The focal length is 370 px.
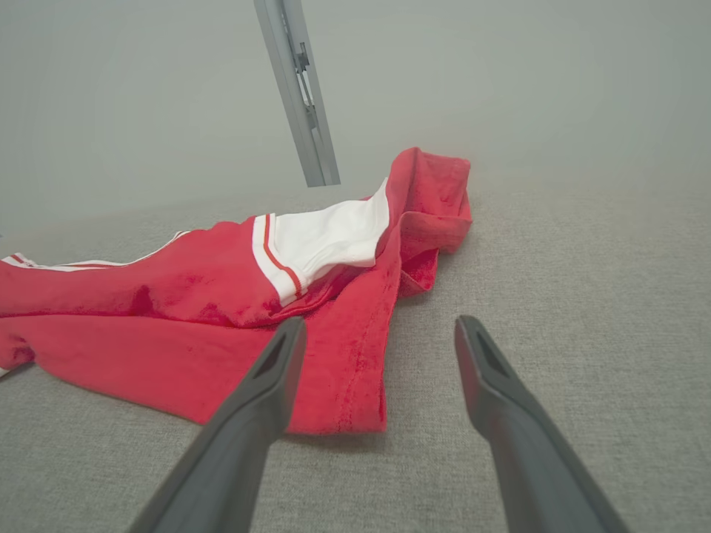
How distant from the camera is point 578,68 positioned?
0.578 meters

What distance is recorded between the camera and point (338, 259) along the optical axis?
20.4cm

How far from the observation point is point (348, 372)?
153mm

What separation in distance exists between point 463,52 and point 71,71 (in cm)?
73.8

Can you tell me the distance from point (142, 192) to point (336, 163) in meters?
0.464

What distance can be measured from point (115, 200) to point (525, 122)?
909 millimetres

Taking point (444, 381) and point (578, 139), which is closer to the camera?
point (444, 381)

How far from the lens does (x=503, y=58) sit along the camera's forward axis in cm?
59.7

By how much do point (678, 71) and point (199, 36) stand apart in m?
0.785

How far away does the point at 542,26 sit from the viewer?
56.3 centimetres

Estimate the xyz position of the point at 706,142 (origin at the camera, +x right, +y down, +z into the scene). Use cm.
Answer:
(58.9, -21.1, 58.0)

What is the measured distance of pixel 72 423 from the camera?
0.649 ft

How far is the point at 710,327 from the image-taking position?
0.557 ft

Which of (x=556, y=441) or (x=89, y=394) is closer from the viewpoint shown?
(x=556, y=441)

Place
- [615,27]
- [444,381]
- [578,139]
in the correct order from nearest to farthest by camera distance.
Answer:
[444,381]
[615,27]
[578,139]

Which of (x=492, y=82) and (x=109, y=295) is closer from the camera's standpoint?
(x=109, y=295)

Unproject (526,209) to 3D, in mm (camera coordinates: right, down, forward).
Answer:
(142, -47, 300)

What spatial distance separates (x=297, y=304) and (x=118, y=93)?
78.6cm

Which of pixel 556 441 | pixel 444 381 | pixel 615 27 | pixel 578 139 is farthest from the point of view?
pixel 578 139

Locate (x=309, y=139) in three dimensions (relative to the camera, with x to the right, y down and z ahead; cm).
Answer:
(-8.9, -24.7, 74.2)

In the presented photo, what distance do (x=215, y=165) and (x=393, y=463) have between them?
784 mm

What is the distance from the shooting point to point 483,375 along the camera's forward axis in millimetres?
79

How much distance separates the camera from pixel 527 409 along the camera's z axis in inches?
2.76
